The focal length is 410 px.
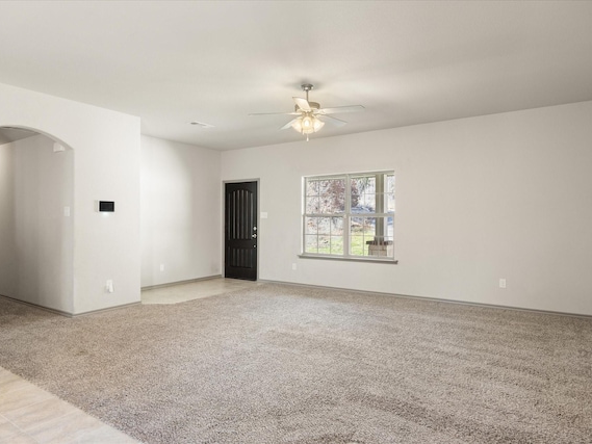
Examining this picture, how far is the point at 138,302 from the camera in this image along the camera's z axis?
5691 mm

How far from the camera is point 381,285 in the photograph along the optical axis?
646cm

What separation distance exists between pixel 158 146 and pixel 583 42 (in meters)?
6.08

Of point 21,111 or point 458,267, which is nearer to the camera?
point 21,111

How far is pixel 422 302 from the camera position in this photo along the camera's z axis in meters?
5.95

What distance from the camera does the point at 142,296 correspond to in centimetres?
630

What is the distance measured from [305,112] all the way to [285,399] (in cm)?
277

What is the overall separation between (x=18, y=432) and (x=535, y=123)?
6075mm

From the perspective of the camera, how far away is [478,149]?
18.6ft

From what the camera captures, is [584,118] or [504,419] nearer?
[504,419]

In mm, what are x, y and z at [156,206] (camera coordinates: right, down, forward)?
(-2431, -272, 7072)

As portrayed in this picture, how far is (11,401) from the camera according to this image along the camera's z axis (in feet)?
8.86

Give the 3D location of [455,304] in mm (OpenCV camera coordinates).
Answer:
(2264, 1169, 5806)

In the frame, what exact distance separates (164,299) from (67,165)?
7.53 ft

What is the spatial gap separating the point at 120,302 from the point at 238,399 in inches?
133

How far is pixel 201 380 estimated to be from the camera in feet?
9.97

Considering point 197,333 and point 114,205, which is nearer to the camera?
point 197,333

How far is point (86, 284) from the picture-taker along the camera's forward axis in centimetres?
506

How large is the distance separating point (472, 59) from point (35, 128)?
4631mm

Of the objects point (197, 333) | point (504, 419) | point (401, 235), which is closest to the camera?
point (504, 419)

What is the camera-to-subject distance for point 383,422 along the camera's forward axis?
243cm

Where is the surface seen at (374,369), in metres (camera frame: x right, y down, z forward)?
(0.63, 1.19, 3.28)

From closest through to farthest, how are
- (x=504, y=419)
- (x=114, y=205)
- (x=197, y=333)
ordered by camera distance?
(x=504, y=419) < (x=197, y=333) < (x=114, y=205)
